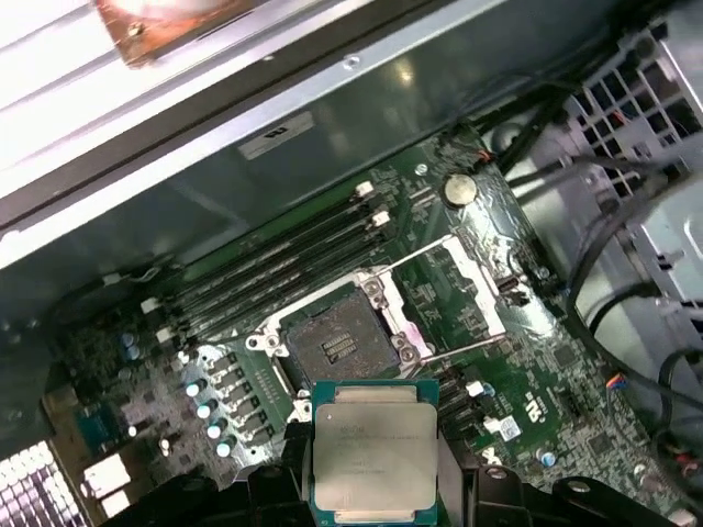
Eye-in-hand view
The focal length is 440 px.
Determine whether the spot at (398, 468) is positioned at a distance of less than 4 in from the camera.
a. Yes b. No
b
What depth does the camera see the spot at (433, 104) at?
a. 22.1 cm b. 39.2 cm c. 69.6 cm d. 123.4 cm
a
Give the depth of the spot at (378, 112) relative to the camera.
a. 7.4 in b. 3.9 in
a
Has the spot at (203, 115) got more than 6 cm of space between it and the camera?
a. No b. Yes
b
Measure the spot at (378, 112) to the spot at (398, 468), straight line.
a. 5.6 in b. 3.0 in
a
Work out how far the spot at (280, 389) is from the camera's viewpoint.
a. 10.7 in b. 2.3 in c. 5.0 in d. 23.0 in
a
